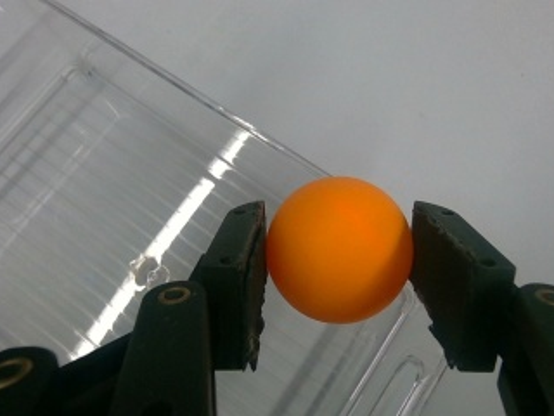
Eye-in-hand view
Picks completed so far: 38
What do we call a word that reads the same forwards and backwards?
It's called a palindrome, like "level" or "radar".
Give the 3D distance separating the tray at <70, 217> and the ball at <340, 250>. [millimetres]
196mm
Looking at this photo, what's the depth of the surface at <392, 371>? [millimetres]
193mm
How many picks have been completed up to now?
38 picks
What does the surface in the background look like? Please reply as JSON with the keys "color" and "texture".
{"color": "light grey", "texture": "smooth and plain"}
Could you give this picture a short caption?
Orange ball held above a clear tray
Give me the difference in range between the tray at <70, 217> and the ball at <340, 250>, the first being farther. [millimetres]
148mm
For this image, is the surface at <108, 110> less than 100mm away from the camera?
no
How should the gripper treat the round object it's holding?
Hold it with a gentle, even squeeze from both sides so it doesn't get dented or slip out.
